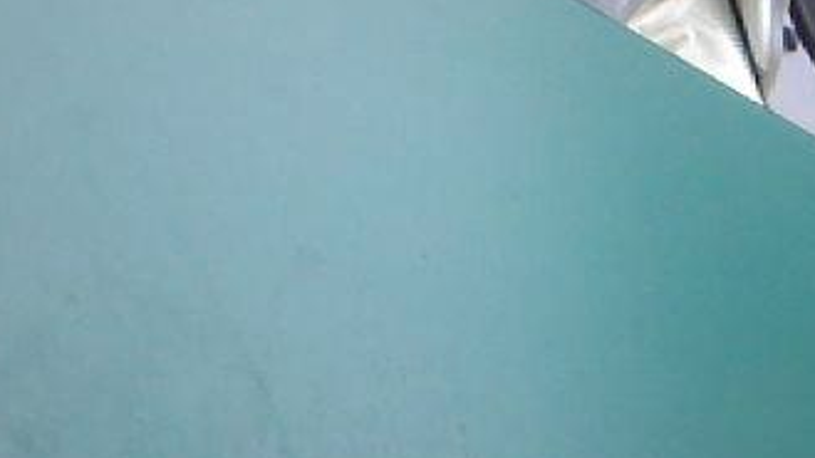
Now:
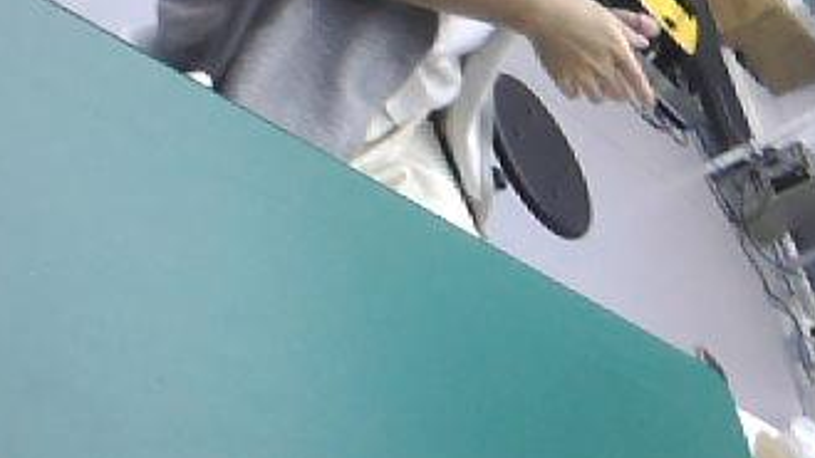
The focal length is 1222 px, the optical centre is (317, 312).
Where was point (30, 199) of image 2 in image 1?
[302, 65]
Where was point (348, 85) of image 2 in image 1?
out of view
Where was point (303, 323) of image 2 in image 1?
[572, 203]
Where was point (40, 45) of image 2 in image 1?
out of view
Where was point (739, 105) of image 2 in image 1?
out of view
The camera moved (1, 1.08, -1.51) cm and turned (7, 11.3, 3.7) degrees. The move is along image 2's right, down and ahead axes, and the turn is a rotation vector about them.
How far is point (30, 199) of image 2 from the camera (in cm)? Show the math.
Match in image 1: (302, 65)
Lens distortion: small
Corrected for the turn = (302, 65) rotated by (-7, -11.3, -3.7) degrees = (48, 223)
Shift in y = 223 - 199 = 24 px
Pixels from centre = 223 - 312 = -89 px
Depth = (focal length * move down - pixels from centre * move ahead) / shift = (1222 * 1.08 - (-89) * (-1.51)) / 24 = (1319.76 - 134.39) / 24 = 1185.37 / 24 = 49.4 cm
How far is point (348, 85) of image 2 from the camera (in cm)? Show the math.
Match in image 1: out of view, so can't triangulate
Depth ~ 119.2 cm
